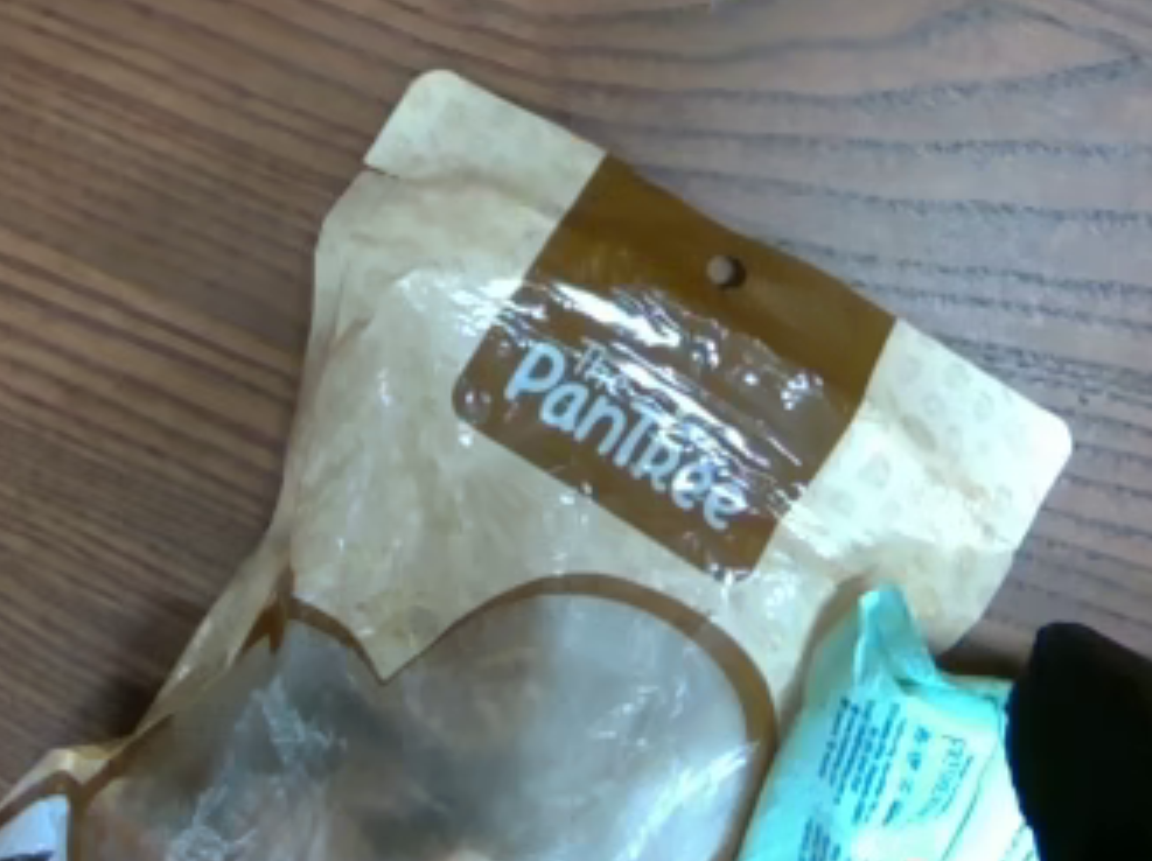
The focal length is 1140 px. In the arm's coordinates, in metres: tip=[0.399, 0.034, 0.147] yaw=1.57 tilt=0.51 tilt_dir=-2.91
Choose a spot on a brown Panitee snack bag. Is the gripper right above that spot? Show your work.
Brown Panitee snack bag: pixel (635, 446)
Spot straight below the gripper: (542, 472)
Offset right in the image ≈ 0.018 m
Offset up in the image ≈ 0.005 m
Image right, in the arm's axes = (cos(yaw), sin(yaw)) = (cos(1.57), sin(1.57)) = (0.001, 1.000)
Image up, in the arm's axes = (-sin(yaw), cos(yaw)) = (-1.000, 0.001)
Move = offset right × image right + offset up × image up = 0.018 × (0.001, 1.000) + 0.005 × (-1.000, 0.001) = (-0.005, 0.018) m
Goal = tip + move = (0.399, 0.034) + (-0.005, 0.018) = (0.394, 0.052) m
Length of the move = √((-0.005)² + 0.018²) = 0.019 m
Lined up (within 0.02 m)? 0.019 < 0.02, so yes
